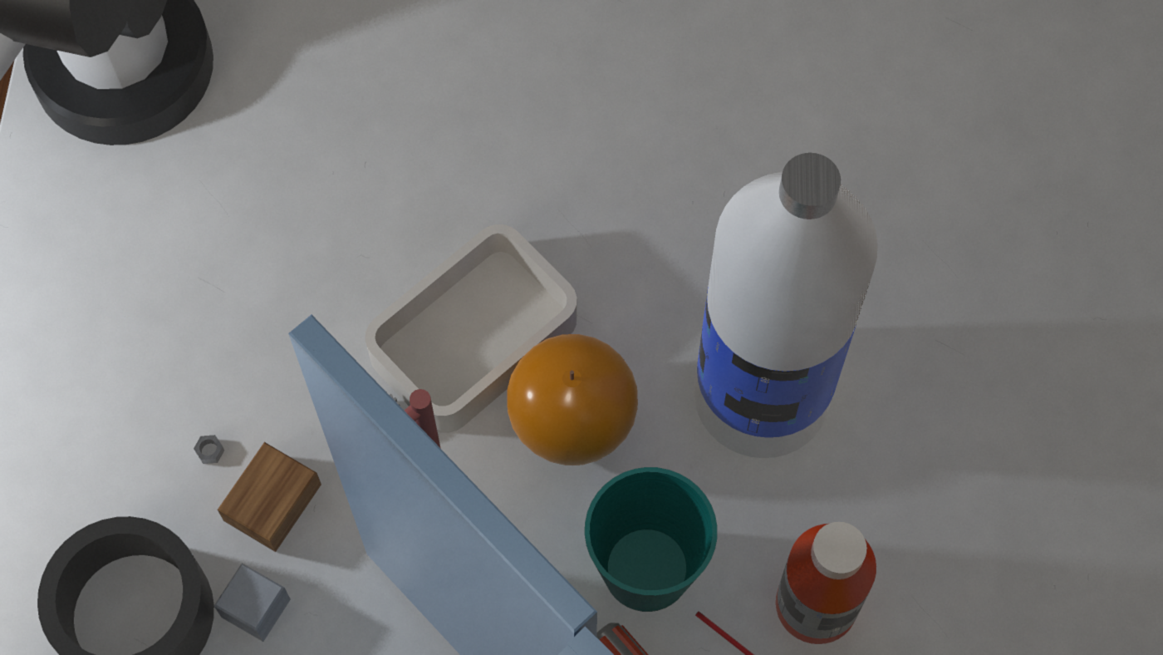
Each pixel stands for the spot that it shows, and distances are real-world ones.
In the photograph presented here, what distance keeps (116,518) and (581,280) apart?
13.27 inches

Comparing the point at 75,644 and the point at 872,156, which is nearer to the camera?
the point at 75,644

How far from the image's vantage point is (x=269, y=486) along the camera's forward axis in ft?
4.180

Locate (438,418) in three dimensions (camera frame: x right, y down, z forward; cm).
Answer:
(-9.0, 5.7, 129.0)

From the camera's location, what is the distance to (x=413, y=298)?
1.316 m

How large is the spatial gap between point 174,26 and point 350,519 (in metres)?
0.362

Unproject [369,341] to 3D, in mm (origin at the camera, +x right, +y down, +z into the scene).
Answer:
(-135, 9, 1304)

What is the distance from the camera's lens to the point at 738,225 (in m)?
1.090

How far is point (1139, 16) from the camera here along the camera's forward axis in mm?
1431

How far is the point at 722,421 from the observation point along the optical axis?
1275 millimetres

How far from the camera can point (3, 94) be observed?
225.5 cm

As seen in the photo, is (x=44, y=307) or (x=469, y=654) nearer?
(x=469, y=654)

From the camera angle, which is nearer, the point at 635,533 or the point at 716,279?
the point at 716,279

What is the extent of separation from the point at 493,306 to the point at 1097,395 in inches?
15.60

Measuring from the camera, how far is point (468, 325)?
134.0 cm

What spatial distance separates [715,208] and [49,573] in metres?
0.490

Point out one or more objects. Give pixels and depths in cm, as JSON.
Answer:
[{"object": "nut", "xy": [204, 442], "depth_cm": 130.8}, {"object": "block", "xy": [252, 602], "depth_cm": 124.1}]

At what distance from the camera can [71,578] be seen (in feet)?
4.106
